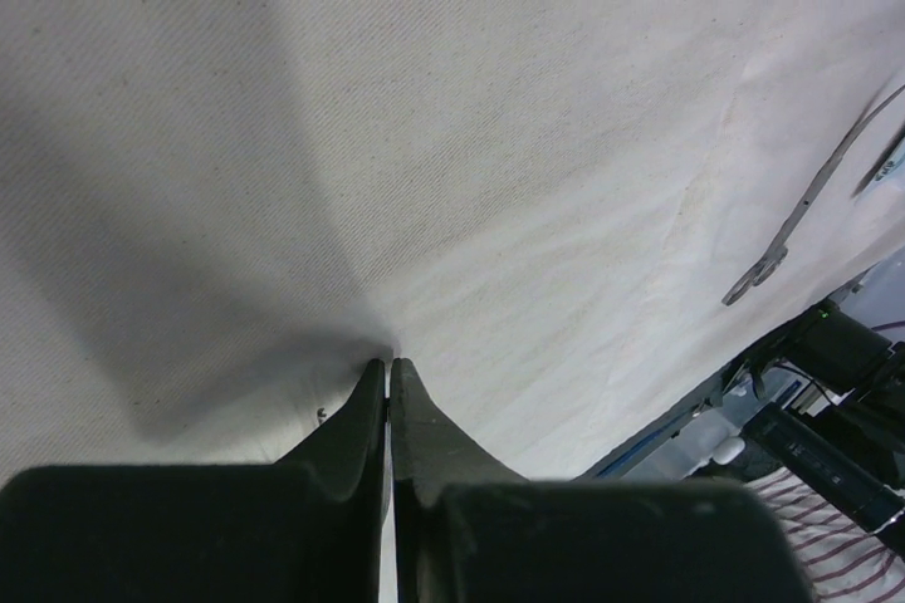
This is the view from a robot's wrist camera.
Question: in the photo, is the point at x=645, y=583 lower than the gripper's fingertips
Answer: yes

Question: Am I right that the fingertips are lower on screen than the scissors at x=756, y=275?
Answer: yes

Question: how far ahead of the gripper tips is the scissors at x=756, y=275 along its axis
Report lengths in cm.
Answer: approx. 13.4 centimetres

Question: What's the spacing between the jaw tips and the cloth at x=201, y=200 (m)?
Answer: approx. 0.078 metres

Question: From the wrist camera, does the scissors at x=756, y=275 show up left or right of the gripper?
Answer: right

